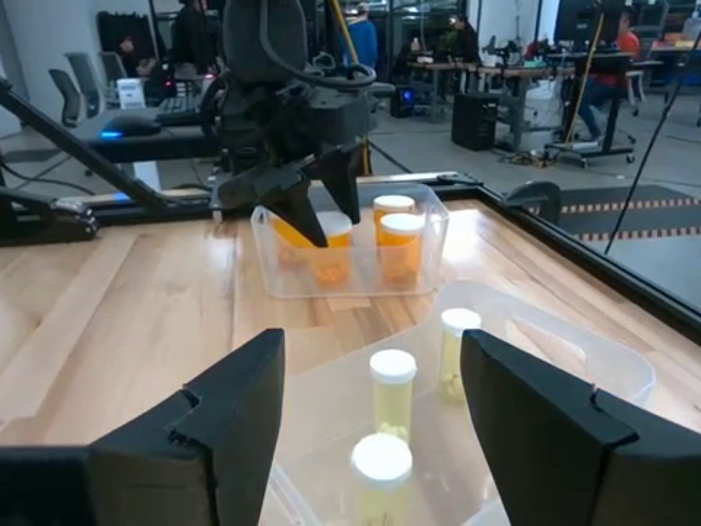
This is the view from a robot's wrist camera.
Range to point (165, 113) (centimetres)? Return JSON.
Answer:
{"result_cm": 116.9}
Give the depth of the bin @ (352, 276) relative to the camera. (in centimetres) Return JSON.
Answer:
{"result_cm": 49.1}
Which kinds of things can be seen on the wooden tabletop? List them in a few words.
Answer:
Clear plastic bins, white-capped bottles
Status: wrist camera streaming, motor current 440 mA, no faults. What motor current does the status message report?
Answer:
440 mA
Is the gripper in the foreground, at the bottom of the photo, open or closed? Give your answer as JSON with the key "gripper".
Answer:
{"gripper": "open"}
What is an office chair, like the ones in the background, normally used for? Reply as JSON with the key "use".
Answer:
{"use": "sitting on"}
